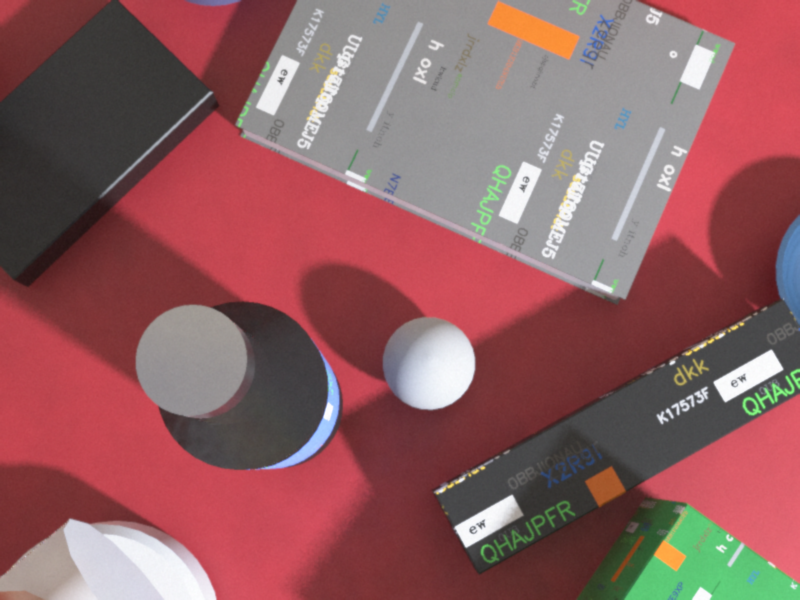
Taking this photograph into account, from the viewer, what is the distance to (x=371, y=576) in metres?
0.51

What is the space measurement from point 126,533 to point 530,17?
310mm

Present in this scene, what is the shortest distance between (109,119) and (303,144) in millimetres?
94

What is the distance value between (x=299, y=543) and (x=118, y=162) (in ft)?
0.66

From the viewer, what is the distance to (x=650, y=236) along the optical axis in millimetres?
512

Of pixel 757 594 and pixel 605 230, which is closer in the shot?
pixel 757 594

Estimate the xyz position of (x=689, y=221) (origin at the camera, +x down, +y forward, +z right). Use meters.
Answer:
(-0.039, 0.533, 0.144)

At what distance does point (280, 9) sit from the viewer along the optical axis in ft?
1.80

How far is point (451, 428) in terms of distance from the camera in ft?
1.70

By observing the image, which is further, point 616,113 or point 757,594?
point 616,113

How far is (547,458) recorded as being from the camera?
0.48 metres

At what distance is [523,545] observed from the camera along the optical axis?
47.2cm

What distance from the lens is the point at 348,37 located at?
52.7cm

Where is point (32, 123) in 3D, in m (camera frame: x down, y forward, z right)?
(-0.085, 0.516, -0.177)

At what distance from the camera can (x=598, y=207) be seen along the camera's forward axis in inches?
20.25

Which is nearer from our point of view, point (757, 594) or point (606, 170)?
point (757, 594)

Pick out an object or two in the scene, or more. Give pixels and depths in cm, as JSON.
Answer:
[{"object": "bottle", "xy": [240, 385], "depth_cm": 29.0}, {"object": "book", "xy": [498, 118], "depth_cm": 52.1}]
